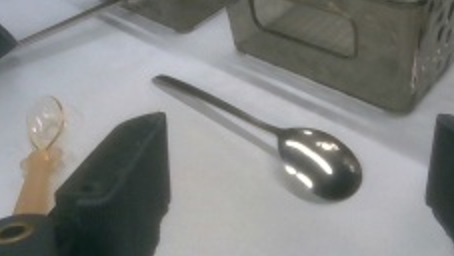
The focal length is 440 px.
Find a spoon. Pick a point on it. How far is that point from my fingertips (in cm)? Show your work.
Where the fingertips would meet: at (293, 137), depth ≈ 11.2 cm
Spoon: at (47, 117), depth ≈ 31.7 cm
Forward = object depth - fingertip depth = 31.7 - 11.2 = 20.5 cm
Right of the fingertips ≈ -16.4 cm
Down from the fingertips ≈ -0.3 cm
Distance = sqrt(forward^2 + right^2 + down^2) = sqrt(20.5^2 + (-16.4)^2 + (-0.3)^2) = 26.3 cm
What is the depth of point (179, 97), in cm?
31.4
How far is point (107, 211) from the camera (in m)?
0.066
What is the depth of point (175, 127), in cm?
29.0
